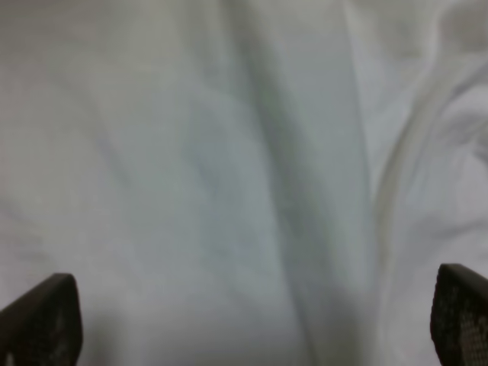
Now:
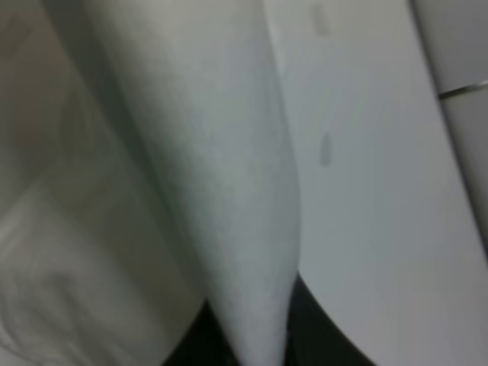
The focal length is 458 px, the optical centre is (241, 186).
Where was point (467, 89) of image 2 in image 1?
out of view
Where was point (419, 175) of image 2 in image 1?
out of view
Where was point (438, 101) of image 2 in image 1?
out of view
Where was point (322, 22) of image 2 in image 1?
out of view
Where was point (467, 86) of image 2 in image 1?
out of view
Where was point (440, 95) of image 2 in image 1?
out of view
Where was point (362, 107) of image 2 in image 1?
out of view
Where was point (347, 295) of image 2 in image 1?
out of view
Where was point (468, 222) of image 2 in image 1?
out of view
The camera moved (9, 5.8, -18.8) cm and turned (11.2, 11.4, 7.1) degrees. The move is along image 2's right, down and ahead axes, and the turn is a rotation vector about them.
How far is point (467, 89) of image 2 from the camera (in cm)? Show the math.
Same point in image 1: out of view, so can't triangulate
Depth by eye ≈ 53.8 cm
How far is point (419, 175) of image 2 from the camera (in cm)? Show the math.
Same point in image 1: out of view, so can't triangulate
Depth by eye ≈ 51.9 cm
